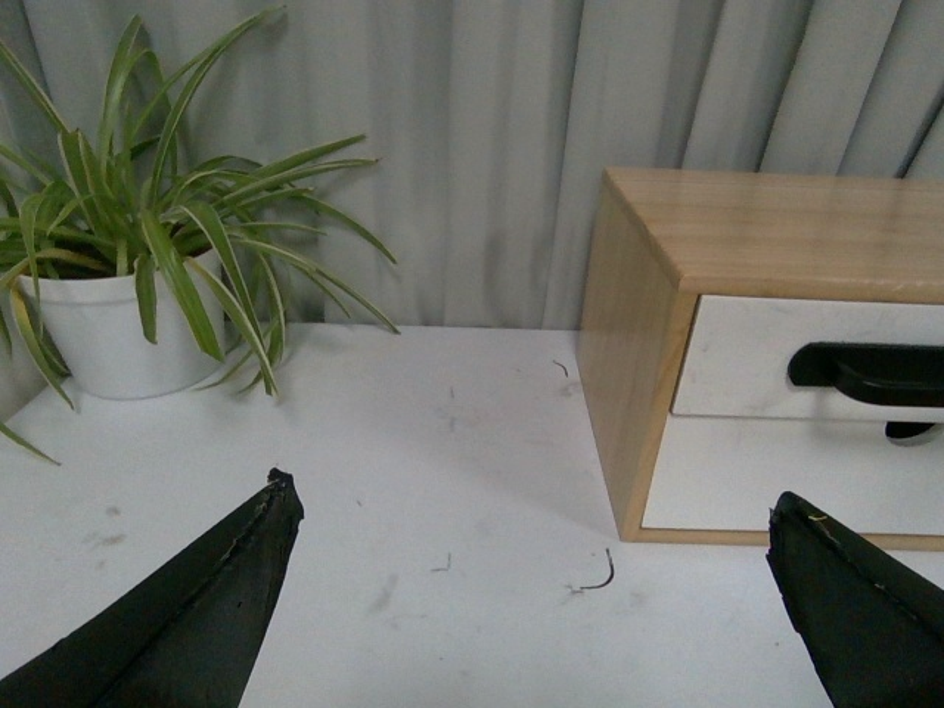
Operator question: is the drawer handle at pixel column 870, row 373 to the gripper's left in this view?
A. Yes
B. No
-> B.
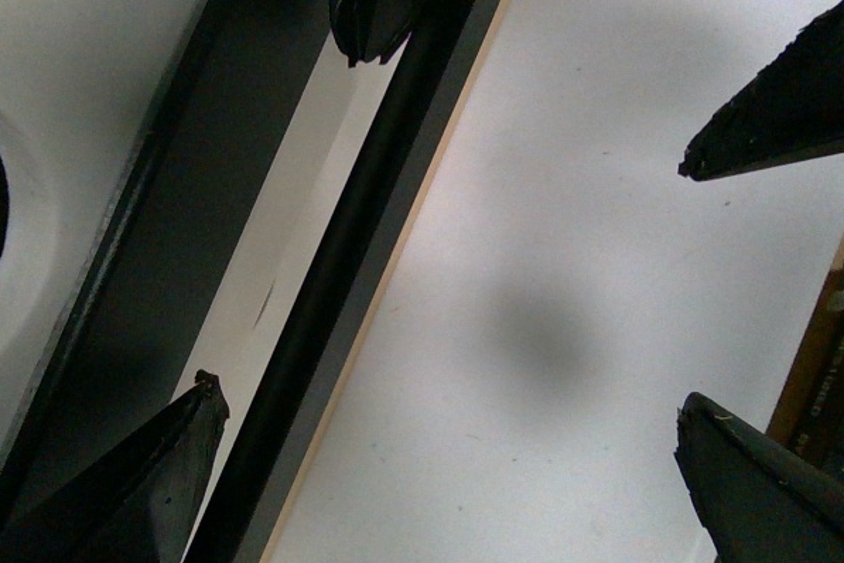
Operator question: is the white-fronted drawer at pixel column 67, row 62 to the gripper's left in this view?
A. No
B. Yes
-> B.
